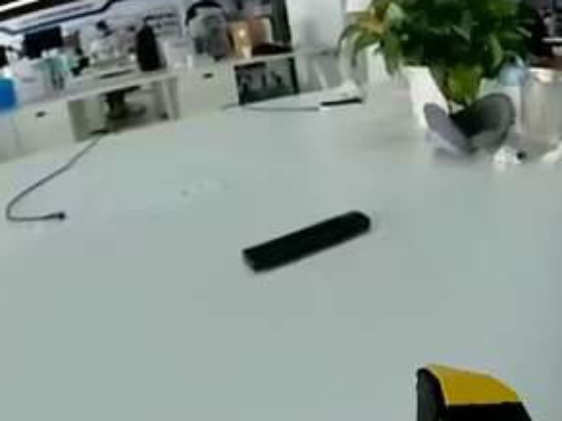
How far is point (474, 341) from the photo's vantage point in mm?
291

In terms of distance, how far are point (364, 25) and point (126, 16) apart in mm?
3990

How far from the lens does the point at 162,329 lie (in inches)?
13.53

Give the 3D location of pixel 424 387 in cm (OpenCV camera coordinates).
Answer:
(4.3, 5.1, 10.5)

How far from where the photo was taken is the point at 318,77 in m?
3.221

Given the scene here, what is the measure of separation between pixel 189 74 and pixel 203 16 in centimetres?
83.3

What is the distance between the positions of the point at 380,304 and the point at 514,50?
0.547 metres

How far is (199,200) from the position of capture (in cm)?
59.3

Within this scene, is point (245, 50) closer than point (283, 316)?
No

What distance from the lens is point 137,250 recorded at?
473mm

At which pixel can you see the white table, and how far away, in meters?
(139,345), 0.326 meters

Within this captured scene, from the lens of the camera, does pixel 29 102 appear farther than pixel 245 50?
No

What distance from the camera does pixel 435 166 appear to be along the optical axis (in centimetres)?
60.9

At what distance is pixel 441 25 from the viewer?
0.619m

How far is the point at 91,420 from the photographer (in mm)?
248

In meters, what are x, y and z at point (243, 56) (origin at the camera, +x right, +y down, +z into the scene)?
(-0.267, -1.191, 2.994)

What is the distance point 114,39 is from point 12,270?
3635 mm

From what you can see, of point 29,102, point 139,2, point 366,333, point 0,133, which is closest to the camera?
point 366,333
